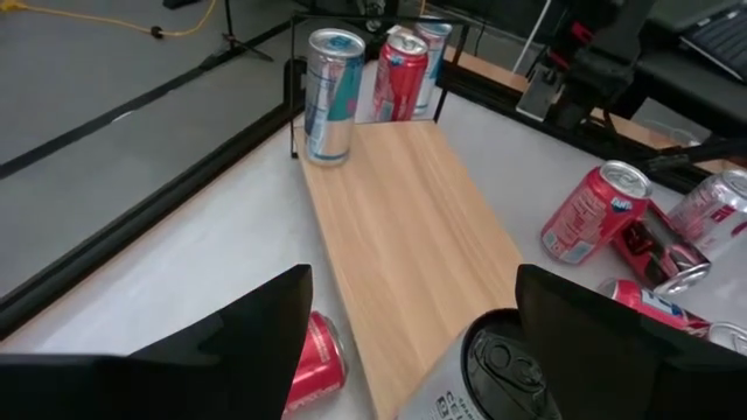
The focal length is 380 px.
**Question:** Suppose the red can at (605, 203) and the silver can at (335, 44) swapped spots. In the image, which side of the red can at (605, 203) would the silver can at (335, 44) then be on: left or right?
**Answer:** Right

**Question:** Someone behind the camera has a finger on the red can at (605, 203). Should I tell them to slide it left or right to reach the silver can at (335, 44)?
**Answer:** Left

